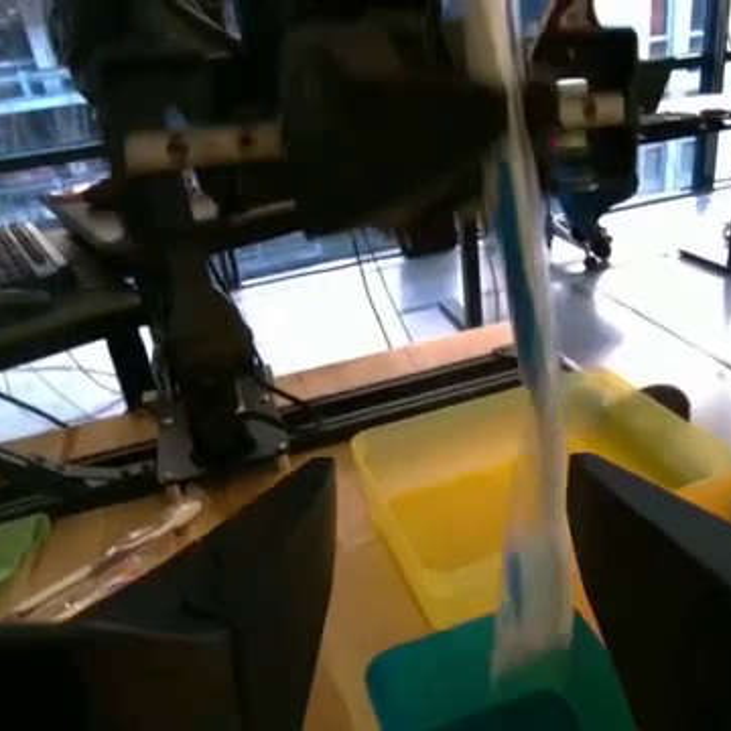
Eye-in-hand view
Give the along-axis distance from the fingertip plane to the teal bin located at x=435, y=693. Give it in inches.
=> Roughly 7.5 inches
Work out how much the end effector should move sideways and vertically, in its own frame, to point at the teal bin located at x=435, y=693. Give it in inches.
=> 0.3 inches right, then 10.0 inches down
